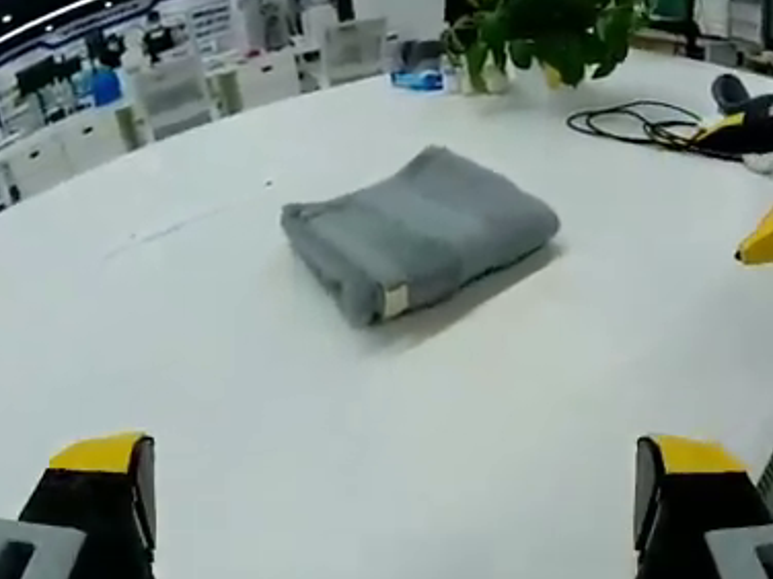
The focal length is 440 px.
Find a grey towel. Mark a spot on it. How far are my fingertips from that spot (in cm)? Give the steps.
Where the fingertips would meet: at (406, 412), depth ≈ 12.4 cm
Grey towel: at (393, 247), depth ≈ 32.2 cm
Forward = object depth - fingertip depth = 32.2 - 12.4 = 19.8 cm
Right of the fingertips ≈ -1.3 cm
Down from the fingertips ≈ -4.8 cm
Distance = √(forward² + right² + down²) = √(19.8² + (-1.3)² + (-4.8)²) = 20.4 cm
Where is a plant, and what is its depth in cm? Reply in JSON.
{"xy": [566, 17], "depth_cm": 64.1}
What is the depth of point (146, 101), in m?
2.263
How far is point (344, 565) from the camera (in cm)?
16.1
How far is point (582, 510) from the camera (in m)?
0.173
